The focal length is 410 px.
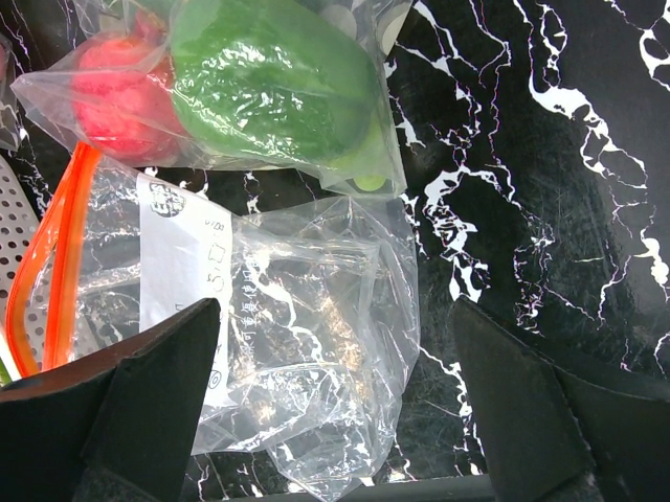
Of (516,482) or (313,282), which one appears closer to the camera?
(516,482)

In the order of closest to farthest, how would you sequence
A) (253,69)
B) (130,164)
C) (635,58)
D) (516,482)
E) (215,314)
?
(516,482), (215,314), (253,69), (635,58), (130,164)

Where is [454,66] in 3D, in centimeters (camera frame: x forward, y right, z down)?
(24.0, 6.8, -11.1)

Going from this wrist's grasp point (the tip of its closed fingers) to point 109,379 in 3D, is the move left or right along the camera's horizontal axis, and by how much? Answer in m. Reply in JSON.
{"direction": "left", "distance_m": 0.043}

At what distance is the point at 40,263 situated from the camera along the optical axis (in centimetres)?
27.3

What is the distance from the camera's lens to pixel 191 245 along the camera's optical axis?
23.0 cm

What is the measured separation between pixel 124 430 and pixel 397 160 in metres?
0.166

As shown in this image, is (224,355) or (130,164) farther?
(130,164)

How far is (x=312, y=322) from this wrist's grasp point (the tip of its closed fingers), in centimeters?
15.9

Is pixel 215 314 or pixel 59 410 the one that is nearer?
pixel 59 410

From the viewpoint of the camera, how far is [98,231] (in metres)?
0.232

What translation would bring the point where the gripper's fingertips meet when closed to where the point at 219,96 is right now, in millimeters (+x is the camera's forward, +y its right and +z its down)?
(21, -48, -85)

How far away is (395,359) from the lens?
0.293 metres

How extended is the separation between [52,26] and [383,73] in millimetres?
256

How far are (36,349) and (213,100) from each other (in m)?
0.240

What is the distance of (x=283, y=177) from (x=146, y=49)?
0.109 meters

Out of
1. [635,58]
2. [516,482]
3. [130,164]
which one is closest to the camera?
[516,482]

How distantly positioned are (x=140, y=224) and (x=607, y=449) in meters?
0.229

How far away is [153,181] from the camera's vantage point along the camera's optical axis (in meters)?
0.234

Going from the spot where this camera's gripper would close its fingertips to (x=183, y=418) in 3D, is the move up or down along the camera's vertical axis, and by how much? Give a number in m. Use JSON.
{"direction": "down", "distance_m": 0.027}

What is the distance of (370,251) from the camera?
25.7cm

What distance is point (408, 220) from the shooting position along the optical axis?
26.8 cm

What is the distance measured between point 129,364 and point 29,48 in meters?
0.351

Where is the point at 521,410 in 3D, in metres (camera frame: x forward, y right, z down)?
(0.095, 0.043, 0.036)

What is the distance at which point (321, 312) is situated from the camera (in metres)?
0.296

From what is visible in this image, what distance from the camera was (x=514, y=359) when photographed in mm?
98

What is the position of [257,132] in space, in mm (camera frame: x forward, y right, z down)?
(176, -35, -53)
